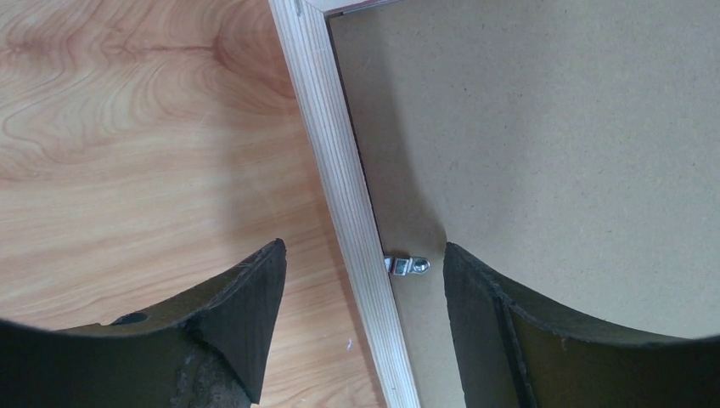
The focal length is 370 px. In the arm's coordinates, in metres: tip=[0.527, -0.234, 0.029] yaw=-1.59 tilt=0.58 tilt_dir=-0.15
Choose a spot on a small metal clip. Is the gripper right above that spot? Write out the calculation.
Small metal clip: at (401, 267)
Where the gripper would land: (363, 250)
Gap right in the image ≈ 0.017 m
Gap up in the image ≈ -0.010 m
Image right, in the arm's axes = (cos(yaw), sin(yaw)) = (cos(-1.59), sin(-1.59)) = (-0.019, -1.000)
Image up, in the arm's axes = (-sin(yaw), cos(yaw)) = (1.000, -0.019)
Move = gap right · image right + gap up · image up = 0.017 · (-0.019, -1.000) + (-0.010) · (1.000, -0.019) = (-0.010, -0.017) m
Goal = tip + move = (0.527, -0.234) + (-0.010, -0.017) = (0.517, -0.251) m
Length of the move = √((-0.010)² + (-0.017)²) = 0.01972 m
Lined up (within 0.02 m)? 0.01972 < 0.02, so yes
